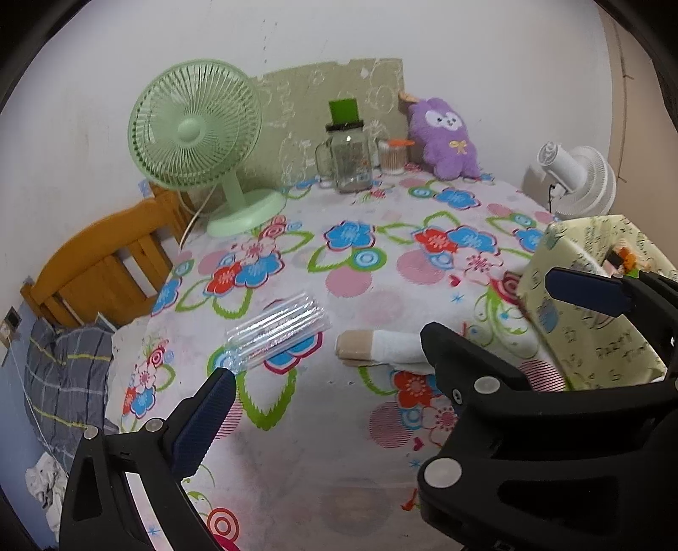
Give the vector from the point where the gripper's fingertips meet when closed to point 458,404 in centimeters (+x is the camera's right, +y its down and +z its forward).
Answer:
(3.7, -0.1, -5.9)

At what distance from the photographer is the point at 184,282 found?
0.361 meters

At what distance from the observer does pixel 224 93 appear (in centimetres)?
25.1

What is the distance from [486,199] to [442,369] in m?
0.448

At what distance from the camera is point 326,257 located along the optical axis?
0.340 meters

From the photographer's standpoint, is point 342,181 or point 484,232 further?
point 342,181

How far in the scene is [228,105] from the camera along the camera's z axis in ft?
0.876

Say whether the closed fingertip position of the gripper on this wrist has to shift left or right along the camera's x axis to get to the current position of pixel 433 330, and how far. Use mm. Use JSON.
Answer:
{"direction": "right", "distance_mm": 35}

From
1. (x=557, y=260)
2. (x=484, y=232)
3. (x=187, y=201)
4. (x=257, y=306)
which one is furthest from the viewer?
(x=187, y=201)

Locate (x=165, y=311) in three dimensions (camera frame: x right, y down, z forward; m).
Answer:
(-0.257, 0.022, 0.317)

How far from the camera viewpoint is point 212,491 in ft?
0.488

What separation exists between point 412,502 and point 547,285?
0.166m

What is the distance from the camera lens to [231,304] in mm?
304

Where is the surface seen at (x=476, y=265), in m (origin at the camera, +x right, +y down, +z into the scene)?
(0.163, -0.038, 0.286)

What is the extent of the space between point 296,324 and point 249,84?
1.129ft

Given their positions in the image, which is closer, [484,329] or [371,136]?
[484,329]

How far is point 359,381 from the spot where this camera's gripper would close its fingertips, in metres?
0.089

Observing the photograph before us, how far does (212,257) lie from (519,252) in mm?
469

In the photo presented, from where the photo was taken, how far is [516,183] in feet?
2.210

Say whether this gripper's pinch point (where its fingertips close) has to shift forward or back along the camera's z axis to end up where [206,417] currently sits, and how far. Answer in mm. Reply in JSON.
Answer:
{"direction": "back", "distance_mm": 50}

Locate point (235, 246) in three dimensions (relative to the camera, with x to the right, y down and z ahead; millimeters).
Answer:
(-179, -84, 408)

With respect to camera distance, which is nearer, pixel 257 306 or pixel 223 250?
pixel 257 306

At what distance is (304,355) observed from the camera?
0.237 metres

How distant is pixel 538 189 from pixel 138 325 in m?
1.271

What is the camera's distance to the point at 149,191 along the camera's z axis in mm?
470

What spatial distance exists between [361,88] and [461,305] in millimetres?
522

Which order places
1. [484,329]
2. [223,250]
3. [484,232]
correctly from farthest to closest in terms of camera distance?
[223,250]
[484,232]
[484,329]
